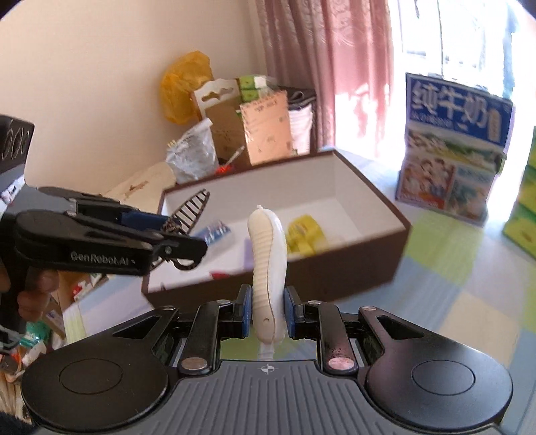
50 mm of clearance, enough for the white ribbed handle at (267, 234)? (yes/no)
yes

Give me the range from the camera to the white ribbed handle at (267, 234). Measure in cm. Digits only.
16.1

